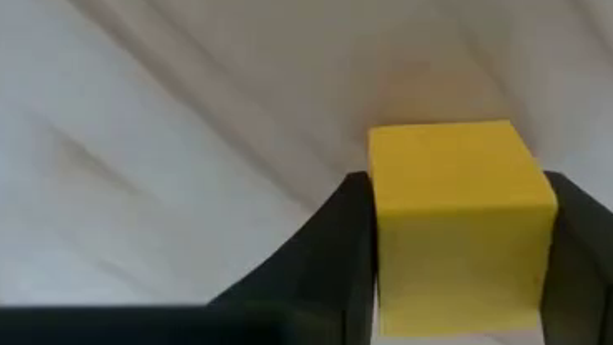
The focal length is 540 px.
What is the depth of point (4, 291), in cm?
13.1
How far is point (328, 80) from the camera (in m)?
0.110
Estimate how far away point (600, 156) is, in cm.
12.1
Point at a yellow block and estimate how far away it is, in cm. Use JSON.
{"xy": [464, 194], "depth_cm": 8.9}
